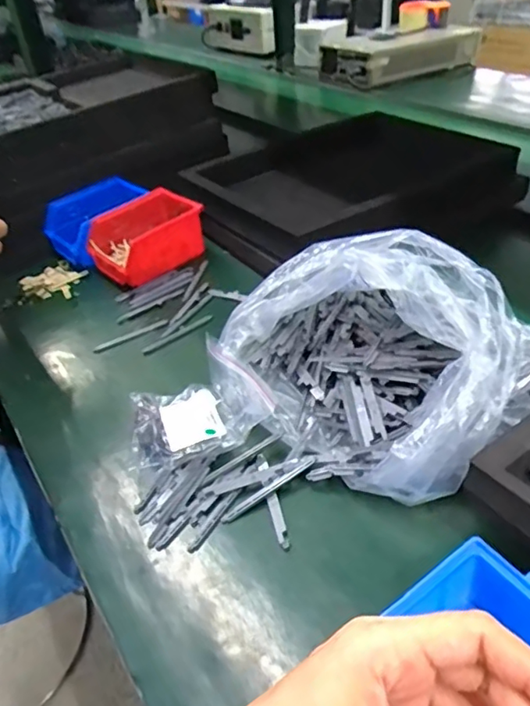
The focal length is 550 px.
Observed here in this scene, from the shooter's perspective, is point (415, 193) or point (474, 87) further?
point (474, 87)

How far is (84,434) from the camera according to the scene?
604 millimetres

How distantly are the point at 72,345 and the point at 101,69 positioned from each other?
64.6 centimetres

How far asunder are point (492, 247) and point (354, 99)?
0.753 m

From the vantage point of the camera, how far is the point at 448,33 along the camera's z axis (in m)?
1.489

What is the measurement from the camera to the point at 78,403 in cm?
61.5

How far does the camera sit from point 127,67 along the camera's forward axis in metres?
0.969

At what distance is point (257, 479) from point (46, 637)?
92.8 centimetres

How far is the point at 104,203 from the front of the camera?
83.3cm

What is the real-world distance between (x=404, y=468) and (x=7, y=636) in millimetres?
1085

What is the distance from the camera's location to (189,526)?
1.478 feet

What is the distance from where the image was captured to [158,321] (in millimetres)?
675

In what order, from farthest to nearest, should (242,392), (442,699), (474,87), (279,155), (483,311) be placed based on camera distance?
(474,87) > (279,155) > (242,392) > (483,311) > (442,699)

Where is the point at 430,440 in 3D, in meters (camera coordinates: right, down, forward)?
(0.123, 0.065, 0.410)

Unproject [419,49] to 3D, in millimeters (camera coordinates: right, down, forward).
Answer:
(405, -796, 1442)

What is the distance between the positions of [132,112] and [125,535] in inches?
23.89

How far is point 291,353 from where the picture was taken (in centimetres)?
53.0

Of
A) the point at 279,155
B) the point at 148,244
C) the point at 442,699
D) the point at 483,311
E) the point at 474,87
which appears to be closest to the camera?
the point at 442,699

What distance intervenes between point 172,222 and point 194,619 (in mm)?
493

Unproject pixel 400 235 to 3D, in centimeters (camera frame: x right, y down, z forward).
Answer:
(11.2, -9.8, 45.7)

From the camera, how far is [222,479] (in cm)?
47.9

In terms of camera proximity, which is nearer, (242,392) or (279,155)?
(242,392)

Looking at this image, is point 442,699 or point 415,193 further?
point 415,193
